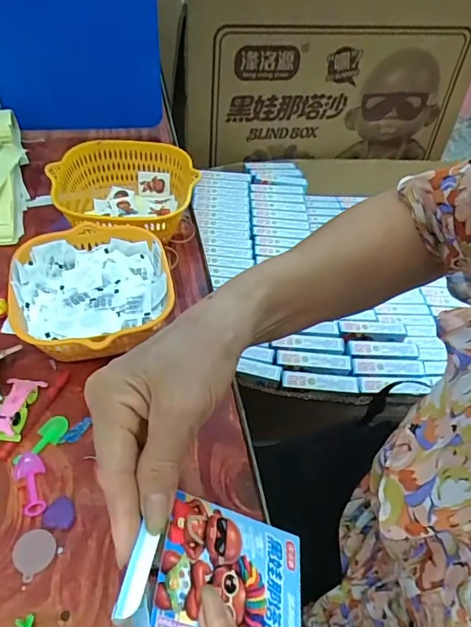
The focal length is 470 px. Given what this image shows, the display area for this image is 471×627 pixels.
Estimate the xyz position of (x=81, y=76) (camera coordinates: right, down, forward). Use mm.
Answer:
(-250, -386, 766)

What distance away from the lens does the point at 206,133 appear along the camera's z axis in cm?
100.6

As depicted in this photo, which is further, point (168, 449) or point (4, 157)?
point (4, 157)

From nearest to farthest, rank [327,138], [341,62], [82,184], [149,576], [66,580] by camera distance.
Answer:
[149,576], [66,580], [82,184], [341,62], [327,138]

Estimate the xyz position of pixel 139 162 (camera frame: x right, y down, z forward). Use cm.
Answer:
(-11.8, -18.5, 57.9)

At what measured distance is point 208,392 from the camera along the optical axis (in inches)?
9.43

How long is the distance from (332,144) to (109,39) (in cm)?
43.5

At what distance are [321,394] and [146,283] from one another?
9.84 inches

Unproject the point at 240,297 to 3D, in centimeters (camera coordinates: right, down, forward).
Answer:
(0.3, -0.9, 26.9)

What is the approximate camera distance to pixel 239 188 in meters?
0.80

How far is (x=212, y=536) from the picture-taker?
0.818 feet

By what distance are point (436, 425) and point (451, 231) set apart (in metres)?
0.14

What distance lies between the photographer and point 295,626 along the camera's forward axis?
0.824 feet

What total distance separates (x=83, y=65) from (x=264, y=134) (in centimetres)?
31.4

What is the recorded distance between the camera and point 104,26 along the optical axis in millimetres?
596

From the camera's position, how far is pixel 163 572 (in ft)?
0.73

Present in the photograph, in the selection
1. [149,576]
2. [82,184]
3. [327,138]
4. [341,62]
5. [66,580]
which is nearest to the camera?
[149,576]

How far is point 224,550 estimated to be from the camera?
0.817 ft

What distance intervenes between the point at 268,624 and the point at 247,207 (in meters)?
0.62

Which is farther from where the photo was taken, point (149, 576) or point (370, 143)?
point (370, 143)

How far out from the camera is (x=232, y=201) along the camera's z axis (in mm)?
770

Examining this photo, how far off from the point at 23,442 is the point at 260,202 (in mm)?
533
